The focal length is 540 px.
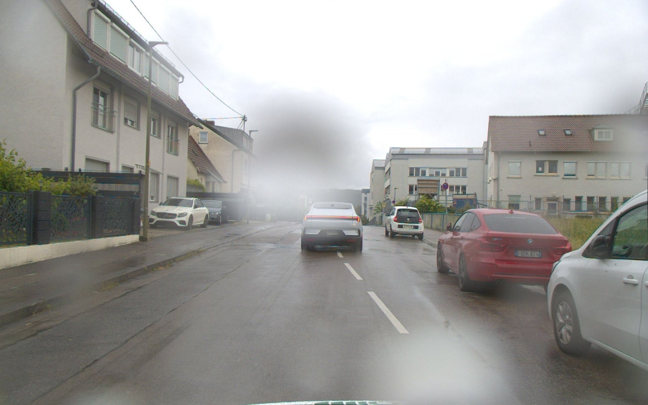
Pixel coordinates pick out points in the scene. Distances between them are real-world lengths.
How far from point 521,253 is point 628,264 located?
4.31 metres

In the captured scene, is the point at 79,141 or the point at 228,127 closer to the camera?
the point at 79,141

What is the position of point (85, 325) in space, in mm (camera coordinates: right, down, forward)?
(-3147, 1547, 7025)

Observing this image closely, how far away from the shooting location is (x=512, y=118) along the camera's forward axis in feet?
185

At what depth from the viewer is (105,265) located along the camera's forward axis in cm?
1163

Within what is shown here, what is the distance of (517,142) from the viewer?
52.2 meters

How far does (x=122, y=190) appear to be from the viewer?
17753mm

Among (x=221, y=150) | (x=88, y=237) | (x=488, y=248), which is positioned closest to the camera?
(x=488, y=248)

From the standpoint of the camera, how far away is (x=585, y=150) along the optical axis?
50.2 meters

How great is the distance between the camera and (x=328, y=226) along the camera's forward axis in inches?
645

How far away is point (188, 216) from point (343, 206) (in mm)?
10589

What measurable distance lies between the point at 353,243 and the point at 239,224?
18903 mm

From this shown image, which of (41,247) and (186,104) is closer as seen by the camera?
(41,247)

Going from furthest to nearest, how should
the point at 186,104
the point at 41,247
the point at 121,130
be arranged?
the point at 186,104 → the point at 121,130 → the point at 41,247

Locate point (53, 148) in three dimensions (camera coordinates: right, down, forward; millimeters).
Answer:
(-9912, -1749, 19615)

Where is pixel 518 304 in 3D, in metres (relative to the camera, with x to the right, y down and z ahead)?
(3.09, 1.64, 8.90)

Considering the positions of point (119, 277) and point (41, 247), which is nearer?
point (119, 277)

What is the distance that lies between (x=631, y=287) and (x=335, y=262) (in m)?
9.79

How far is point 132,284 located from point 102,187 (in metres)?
8.57

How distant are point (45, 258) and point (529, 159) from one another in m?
47.0

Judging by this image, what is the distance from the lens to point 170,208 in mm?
25045

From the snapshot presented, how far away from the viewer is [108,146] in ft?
76.5

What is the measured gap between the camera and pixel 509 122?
55883 millimetres
